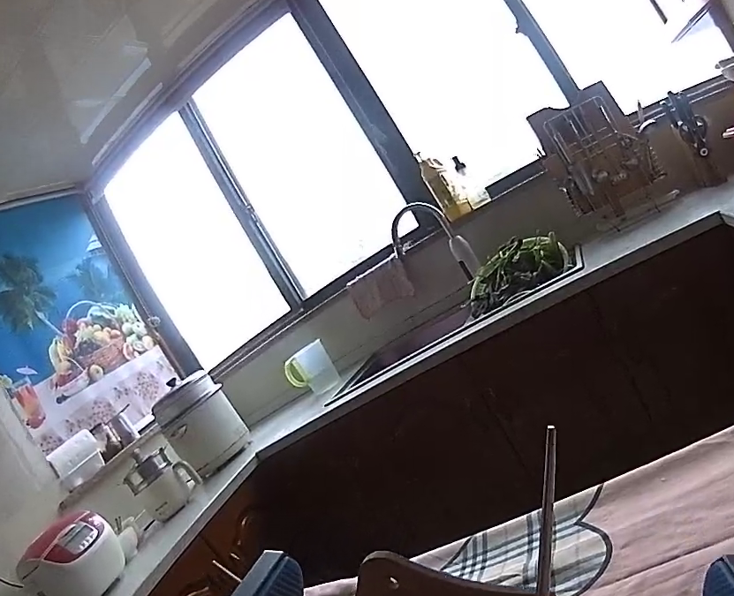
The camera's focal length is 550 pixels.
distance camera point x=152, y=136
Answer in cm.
I'd say 233.6 cm.

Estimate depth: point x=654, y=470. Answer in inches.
Point x=654, y=470 sits about 17.0 in away.

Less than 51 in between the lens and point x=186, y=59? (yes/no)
no

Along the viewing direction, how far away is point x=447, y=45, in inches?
I'd say 73.2 in.

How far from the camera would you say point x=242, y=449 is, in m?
1.773 m, roughly.

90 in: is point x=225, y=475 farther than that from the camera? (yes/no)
no

